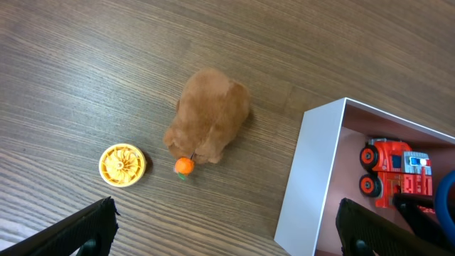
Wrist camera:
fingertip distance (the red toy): 12 inches.
